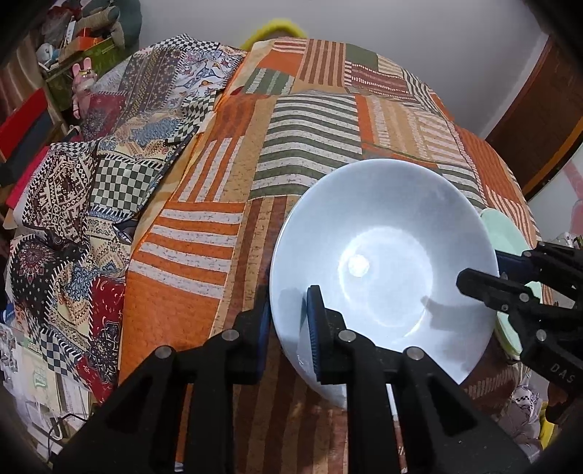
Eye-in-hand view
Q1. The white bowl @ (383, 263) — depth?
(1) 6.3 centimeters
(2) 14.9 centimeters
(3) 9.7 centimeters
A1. (2)

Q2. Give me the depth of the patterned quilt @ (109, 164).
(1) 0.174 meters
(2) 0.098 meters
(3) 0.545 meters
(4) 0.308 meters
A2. (4)

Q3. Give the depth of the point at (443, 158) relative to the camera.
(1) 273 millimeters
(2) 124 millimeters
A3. (1)

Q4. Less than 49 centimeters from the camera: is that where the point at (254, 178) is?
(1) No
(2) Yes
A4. (2)

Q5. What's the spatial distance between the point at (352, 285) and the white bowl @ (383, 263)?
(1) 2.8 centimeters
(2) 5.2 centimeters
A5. (1)

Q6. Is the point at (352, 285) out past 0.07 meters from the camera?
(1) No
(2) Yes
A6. (2)

